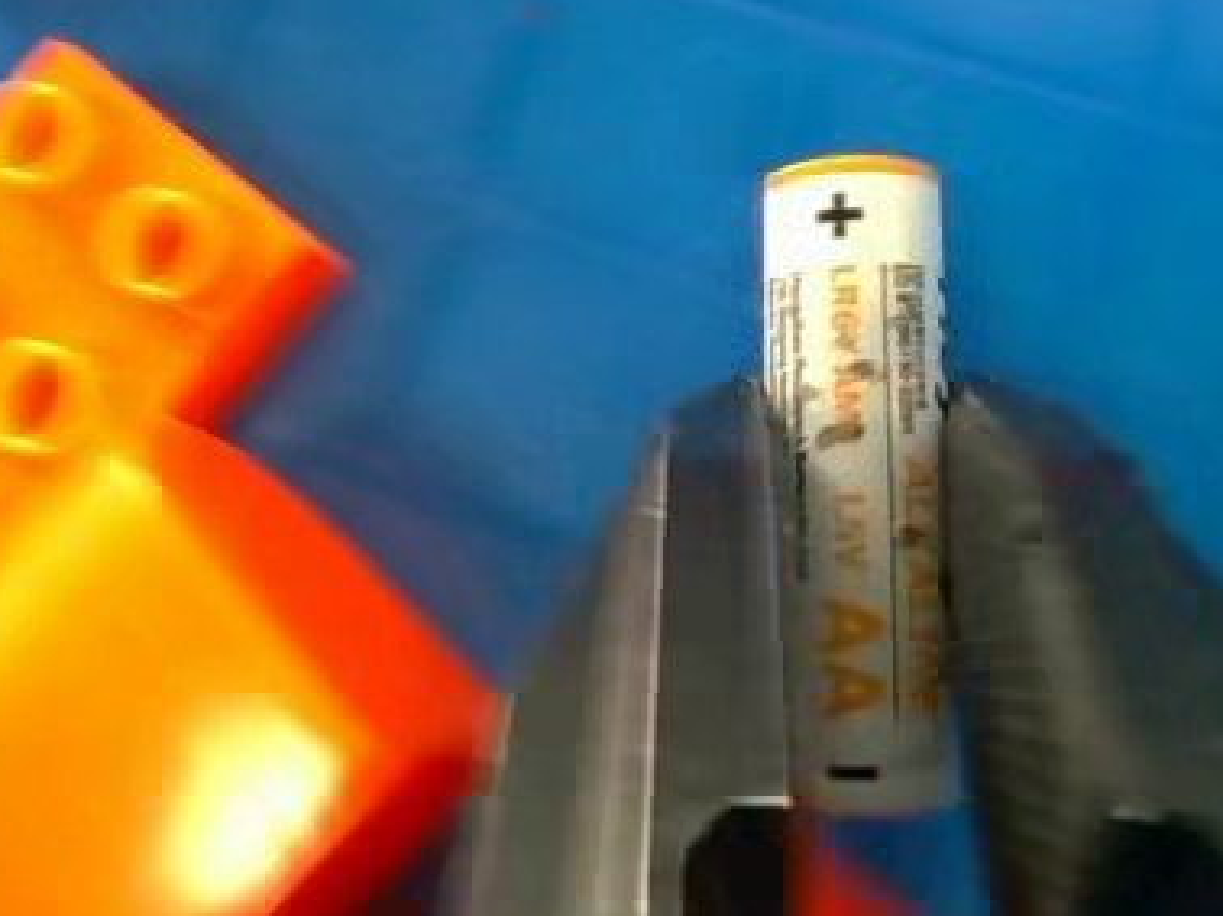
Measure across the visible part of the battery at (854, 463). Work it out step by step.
Real size ≈ 4.7 cm
Edges: (852, 156), (858, 813)
Apparent size = √((858 - 852)² + (813 - 156)²) = 657 px
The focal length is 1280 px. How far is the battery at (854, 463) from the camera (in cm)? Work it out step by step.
Distance from the camera = focal length · real size / apparent size = 1280 · 4.7 / 657 = 9.2 cm
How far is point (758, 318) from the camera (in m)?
0.113
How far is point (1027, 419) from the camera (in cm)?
8.8
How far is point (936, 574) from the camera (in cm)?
9.2
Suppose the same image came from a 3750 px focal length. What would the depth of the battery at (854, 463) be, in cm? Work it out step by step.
Distance from the camera = focal length · real size / apparent size = 3750 · 4.7 / 657 = 26.8 cm
